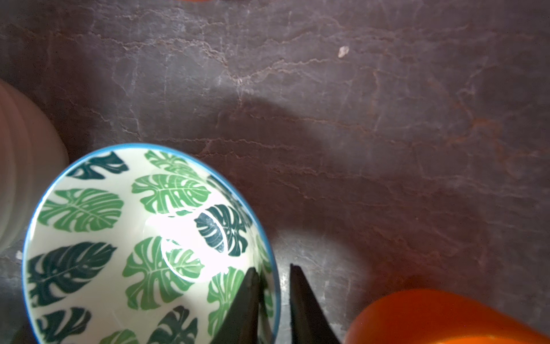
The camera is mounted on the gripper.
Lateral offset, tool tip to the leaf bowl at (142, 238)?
About 8.6 centimetres left.
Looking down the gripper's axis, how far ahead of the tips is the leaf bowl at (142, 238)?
About 3.1 centimetres along the axis.
